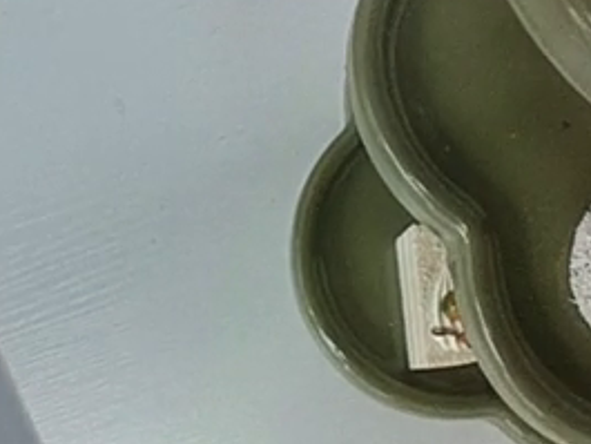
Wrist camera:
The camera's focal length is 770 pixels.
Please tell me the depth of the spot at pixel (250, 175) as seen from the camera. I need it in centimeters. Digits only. 39.5
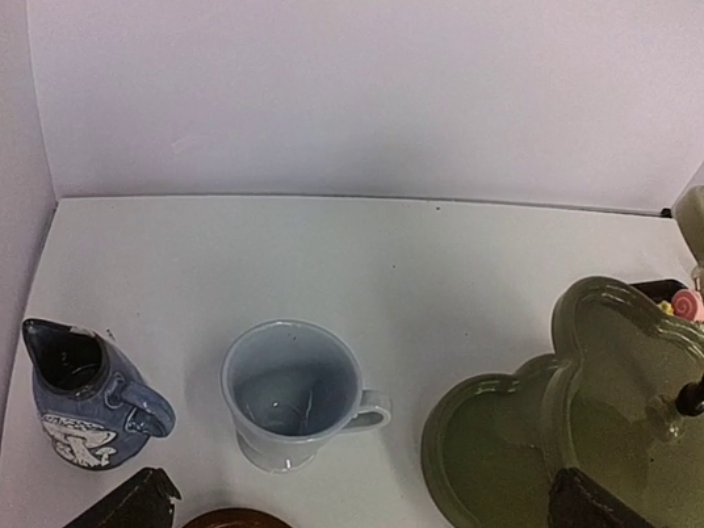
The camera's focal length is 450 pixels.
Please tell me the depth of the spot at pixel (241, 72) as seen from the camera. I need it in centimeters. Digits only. 43.2
